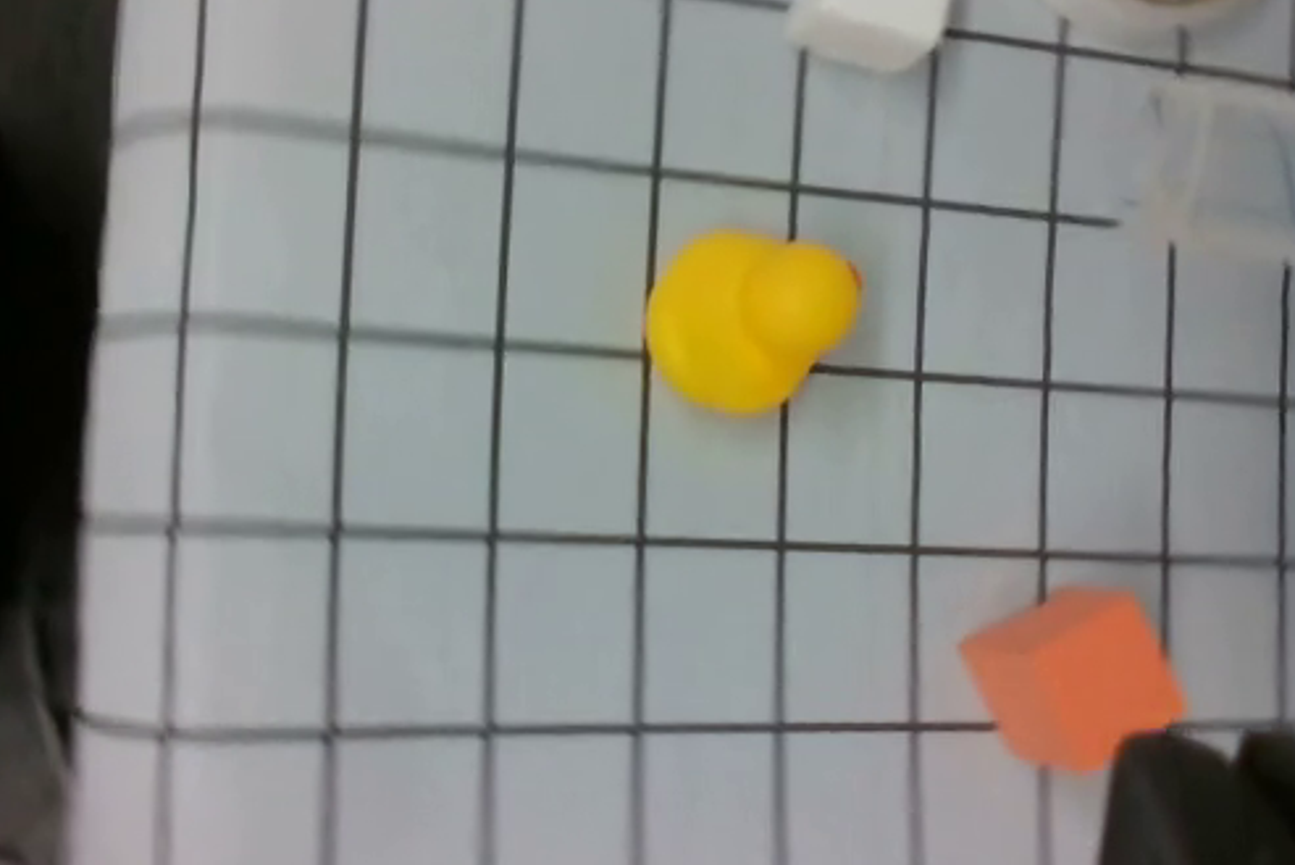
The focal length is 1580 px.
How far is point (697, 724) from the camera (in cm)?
48.4
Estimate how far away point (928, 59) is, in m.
0.520
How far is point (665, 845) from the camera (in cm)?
47.9
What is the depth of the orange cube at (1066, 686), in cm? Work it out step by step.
Real size ~ 5.6 cm
Opposite edges: (997, 721), (1157, 642)
Size in the image = sqrt((1157 - 997)**2 + (721 - 642)**2) = 178 px
Distance = focal length * real size / size in the image = 1580 * 5.6 / 178 = 49.7 cm
